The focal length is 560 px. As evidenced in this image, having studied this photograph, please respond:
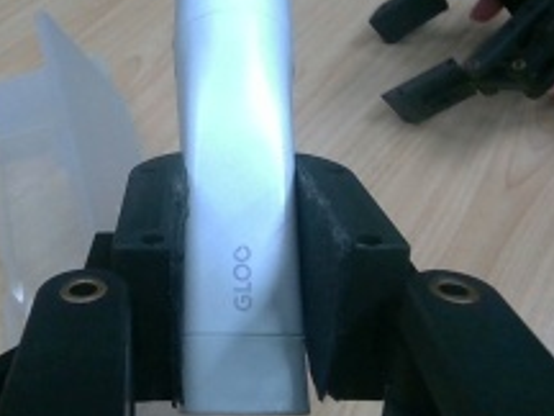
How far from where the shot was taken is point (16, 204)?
0.269 meters

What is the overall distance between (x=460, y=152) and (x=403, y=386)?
0.243m

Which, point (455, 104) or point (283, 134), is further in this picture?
point (455, 104)

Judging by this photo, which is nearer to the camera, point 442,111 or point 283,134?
point 283,134

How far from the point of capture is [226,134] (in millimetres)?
103

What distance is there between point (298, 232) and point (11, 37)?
328 millimetres

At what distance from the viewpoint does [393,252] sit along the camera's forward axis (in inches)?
3.09

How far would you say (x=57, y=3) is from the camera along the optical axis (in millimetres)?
372

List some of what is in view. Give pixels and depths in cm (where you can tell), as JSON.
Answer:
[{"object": "clear plastic package", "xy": [52, 173]}, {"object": "white tube", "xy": [237, 173], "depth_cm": 10.0}]

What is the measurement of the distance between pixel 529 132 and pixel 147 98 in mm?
208

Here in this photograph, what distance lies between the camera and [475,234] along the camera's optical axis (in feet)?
0.900

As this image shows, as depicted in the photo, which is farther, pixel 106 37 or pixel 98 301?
pixel 106 37

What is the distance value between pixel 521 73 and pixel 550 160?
0.204 feet

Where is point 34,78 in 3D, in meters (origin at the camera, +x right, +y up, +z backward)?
(-0.137, 0.073, -0.294)

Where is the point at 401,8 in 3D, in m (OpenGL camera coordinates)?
(0.071, 0.116, -0.335)

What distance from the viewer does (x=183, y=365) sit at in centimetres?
9.0

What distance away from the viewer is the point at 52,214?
0.267 meters

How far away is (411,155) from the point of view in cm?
30.1
